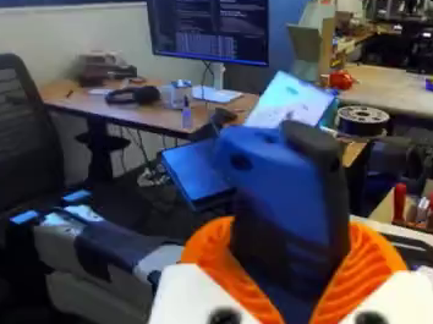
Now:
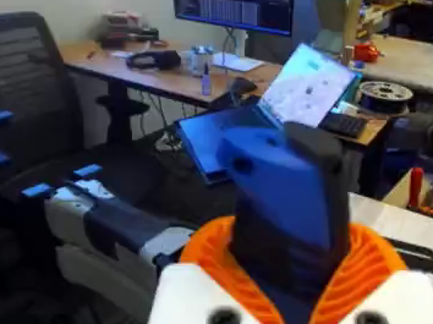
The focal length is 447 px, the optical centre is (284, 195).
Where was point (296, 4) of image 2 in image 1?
[271, 36]
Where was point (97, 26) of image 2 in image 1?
[75, 65]
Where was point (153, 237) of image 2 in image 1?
[146, 255]
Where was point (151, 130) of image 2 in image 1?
[132, 166]
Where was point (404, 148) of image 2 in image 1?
[384, 171]
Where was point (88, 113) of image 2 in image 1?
[68, 151]
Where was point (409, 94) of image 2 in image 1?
[385, 117]
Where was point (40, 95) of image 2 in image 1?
[20, 135]
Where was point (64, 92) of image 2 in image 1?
[43, 131]
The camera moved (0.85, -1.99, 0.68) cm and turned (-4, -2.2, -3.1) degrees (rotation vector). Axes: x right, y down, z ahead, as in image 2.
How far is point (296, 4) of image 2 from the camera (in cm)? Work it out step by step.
Match in image 1: (271, 36)
Lens distortion: small
With the camera's turn undone = (271, 36) rotated by (4, 2.2, 3.1) degrees = (298, 0)
Parallax in y = 0 - 4 = -4 px, too small to triangulate
Depth by eye ≈ 248.8 cm
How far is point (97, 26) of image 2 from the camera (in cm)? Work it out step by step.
Match in image 1: (75, 65)
Lens distortion: small
With the camera's turn undone = (75, 65) rotated by (4, 2.2, 3.1) degrees = (99, 22)
Parallax in y = 22 - 26 = -4 px, too small to triangulate
Depth by eye ≈ 243.6 cm
